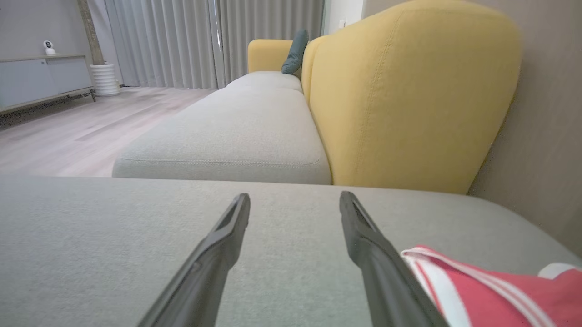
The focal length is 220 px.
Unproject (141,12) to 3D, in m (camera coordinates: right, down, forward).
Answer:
(-2.011, -2.274, 2.896)

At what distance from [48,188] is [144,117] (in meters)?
2.01

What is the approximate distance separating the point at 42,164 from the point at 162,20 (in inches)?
109.44

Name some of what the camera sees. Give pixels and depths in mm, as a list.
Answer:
- garment (490,295): 150 mm

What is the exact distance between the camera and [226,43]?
3.15m

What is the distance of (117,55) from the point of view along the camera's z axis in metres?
3.13

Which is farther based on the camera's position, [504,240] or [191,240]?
[504,240]

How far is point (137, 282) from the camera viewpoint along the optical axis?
19.6cm

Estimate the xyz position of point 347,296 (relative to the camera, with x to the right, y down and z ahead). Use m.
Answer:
(0.049, 0.102, 0.195)

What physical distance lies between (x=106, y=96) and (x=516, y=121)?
3.75m

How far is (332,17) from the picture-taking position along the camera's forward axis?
2.46 m

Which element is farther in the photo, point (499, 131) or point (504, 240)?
point (499, 131)

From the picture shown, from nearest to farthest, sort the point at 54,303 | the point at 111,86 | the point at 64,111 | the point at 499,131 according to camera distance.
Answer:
the point at 54,303, the point at 499,131, the point at 64,111, the point at 111,86

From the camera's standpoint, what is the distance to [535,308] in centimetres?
13.0

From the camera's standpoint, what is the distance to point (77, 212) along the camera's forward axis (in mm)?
280

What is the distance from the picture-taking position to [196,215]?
282mm

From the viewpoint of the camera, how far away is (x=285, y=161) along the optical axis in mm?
547

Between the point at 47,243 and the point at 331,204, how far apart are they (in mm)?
340
